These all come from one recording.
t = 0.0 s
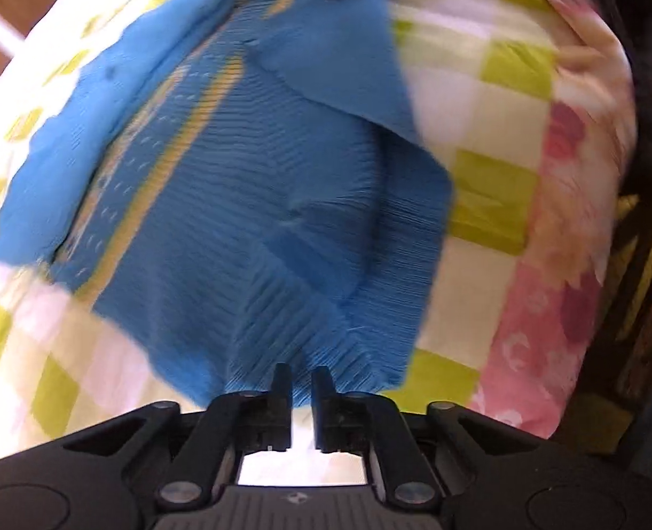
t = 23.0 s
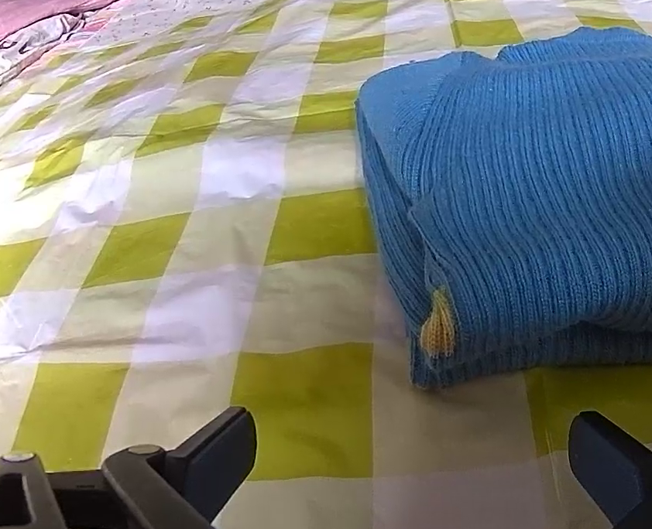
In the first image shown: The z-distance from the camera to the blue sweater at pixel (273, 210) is 217 mm.
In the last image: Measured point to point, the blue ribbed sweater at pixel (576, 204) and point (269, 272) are 144 mm apart.
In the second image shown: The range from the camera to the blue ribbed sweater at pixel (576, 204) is 188 mm.
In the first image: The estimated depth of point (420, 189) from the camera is 197 mm.
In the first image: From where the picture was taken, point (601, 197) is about 184 mm away.
